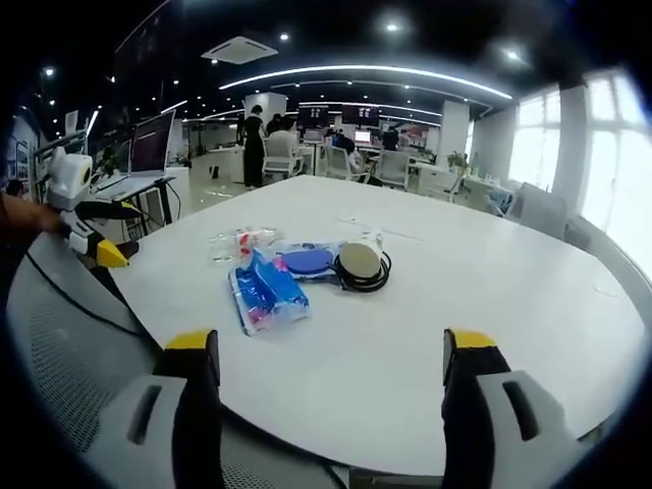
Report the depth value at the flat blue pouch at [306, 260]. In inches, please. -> 16.7
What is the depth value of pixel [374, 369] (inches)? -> 8.9
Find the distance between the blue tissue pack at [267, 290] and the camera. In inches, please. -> 11.4
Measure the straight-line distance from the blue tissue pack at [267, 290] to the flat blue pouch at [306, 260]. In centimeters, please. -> 14.3
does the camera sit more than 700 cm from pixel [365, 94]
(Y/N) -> N
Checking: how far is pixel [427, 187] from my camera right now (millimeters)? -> 2842
